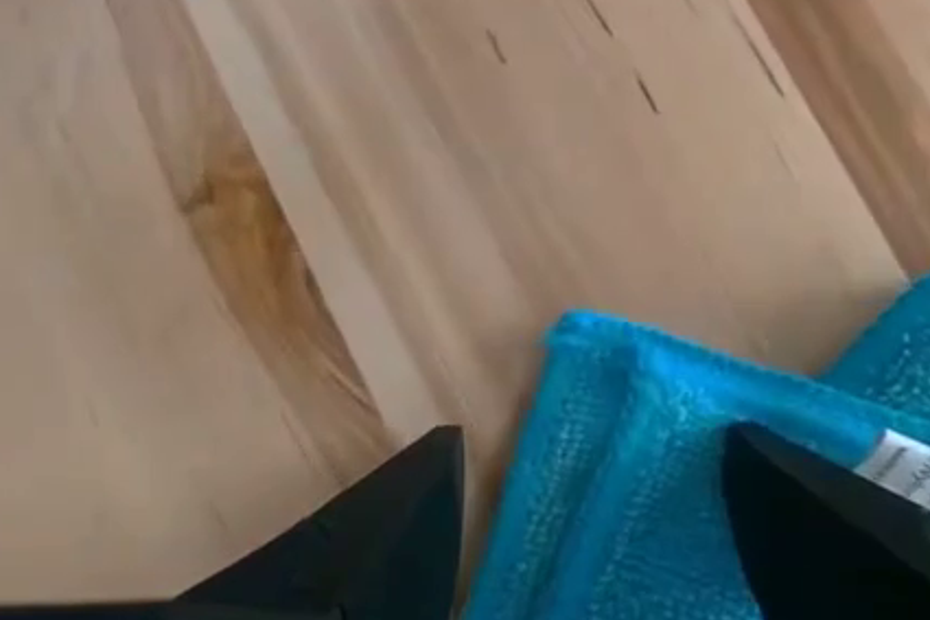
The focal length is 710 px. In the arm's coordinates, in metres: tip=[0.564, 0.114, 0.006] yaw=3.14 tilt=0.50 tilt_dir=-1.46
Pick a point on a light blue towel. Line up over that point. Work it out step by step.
Light blue towel: at (677, 540)
Spot straight below the gripper: (598, 454)
Gap right in the picture ~ 0.011 m
Gap up in the picture ~ -0.012 m
Picture right, in the arm's axes = (cos(yaw), sin(yaw)) = (cos(3.14), sin(3.14)) = (-1.000, 0.002)
Picture up, in the arm's axes = (-sin(yaw), cos(yaw)) = (-0.002, -1.000)
Move = gap right * picture right + gap up * picture up = 0.011 * (-1.000, 0.002) + (-0.012) * (-0.002, -1.000) = (-0.011, 0.012) m
Target = tip + move = (0.564, 0.114) + (-0.011, 0.012) = (0.553, 0.126) m
Length of the move = sqrt((-0.011)**2 + 0.012**2) = 0.016 m
Lined up before the move (within 0.02 m)? 0.016 < 0.02, so yes
